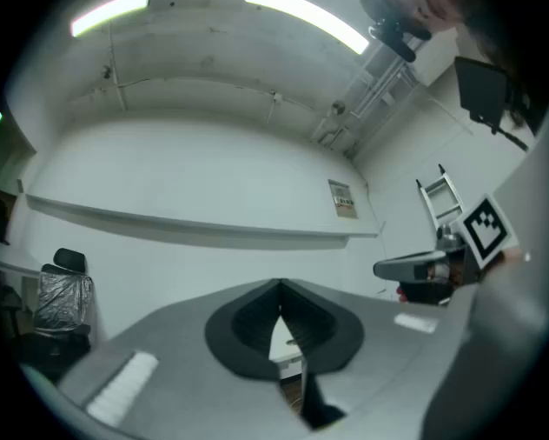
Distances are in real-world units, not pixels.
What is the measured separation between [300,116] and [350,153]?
3.249ft

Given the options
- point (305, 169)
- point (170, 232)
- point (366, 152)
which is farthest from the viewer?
point (366, 152)

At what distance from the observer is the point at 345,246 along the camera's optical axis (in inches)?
48.46

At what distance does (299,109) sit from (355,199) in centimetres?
126.0

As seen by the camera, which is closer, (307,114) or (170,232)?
(170,232)

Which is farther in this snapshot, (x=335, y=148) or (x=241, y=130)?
(x=335, y=148)

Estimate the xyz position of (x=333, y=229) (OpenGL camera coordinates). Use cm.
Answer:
(50.7, -8.0, -107.3)

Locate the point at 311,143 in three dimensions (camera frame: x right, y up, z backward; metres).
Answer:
(0.480, 0.991, -1.525)

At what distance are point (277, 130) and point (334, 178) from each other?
879 millimetres

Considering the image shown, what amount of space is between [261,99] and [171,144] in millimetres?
1038

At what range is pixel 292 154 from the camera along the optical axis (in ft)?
4.174

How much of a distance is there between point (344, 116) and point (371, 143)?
2.018 feet

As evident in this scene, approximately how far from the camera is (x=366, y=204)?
1442mm

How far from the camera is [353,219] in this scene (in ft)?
4.043

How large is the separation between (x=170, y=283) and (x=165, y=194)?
22.41 inches

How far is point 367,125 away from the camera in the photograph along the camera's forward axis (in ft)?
4.361

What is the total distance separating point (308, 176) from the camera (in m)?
1.221

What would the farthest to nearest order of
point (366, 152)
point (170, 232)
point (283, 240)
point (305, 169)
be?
point (366, 152)
point (305, 169)
point (283, 240)
point (170, 232)

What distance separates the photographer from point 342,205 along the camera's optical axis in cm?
125.4

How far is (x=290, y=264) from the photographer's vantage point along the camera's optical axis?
0.970 m

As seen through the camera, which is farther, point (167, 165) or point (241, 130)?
point (241, 130)

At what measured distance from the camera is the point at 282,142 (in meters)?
1.307

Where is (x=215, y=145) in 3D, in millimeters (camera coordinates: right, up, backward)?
(-502, 636, -975)
